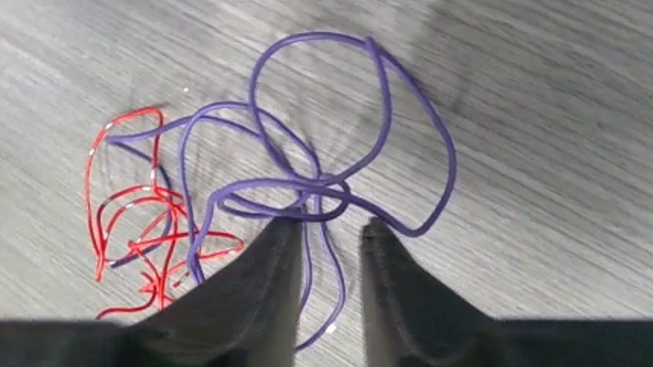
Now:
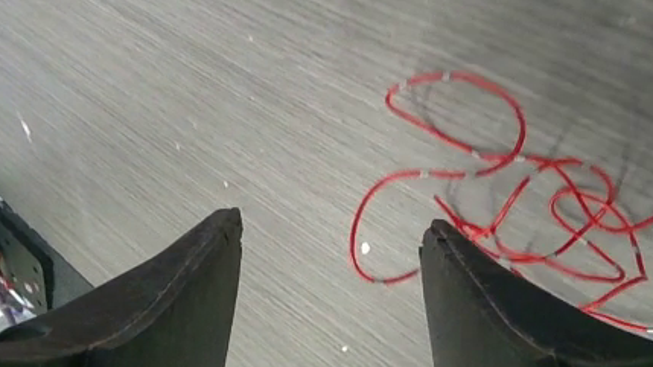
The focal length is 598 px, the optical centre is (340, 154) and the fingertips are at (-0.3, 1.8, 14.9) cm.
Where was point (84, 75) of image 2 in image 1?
out of view
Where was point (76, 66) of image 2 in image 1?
out of view
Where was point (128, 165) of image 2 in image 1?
[24, 210]
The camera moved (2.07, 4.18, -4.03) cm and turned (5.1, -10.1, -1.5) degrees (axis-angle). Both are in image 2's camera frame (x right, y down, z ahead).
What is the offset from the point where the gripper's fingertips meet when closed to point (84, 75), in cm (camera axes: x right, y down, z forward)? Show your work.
Match in image 1: out of view, so can't triangulate
Depth by eye ≈ 32.6 cm
Right of the camera = (x - centre x) × depth / focal length = (84 - 340) × 32.6 / 598 = -14.0 cm
Down from the camera = (y - centre y) × depth / focal length = (75 - 154) × 32.6 / 598 = -4.3 cm
From the fingertips = (right, down, depth) - fingertips = (-14.0, -4.3, 32.6) - (-0.3, 1.8, 14.9) = (-13.7, -6.1, 17.7) cm
Would closing now pinch that exact spot? no
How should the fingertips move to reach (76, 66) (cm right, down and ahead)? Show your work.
Match in image 1: out of view, so can't triangulate
Depth by eye ≈ 32.7 cm
Right of the camera = (x - centre x) × depth / focal length = (76 - 340) × 32.7 / 598 = -14.4 cm
Down from the camera = (y - centre y) × depth / focal length = (66 - 154) × 32.7 / 598 = -4.8 cm
From the fingertips = (right, down, depth) - fingertips = (-14.4, -4.8, 32.7) - (-0.3, 1.8, 14.9) = (-14.1, -6.6, 17.8) cm
Would closing now pinch that exact spot? no
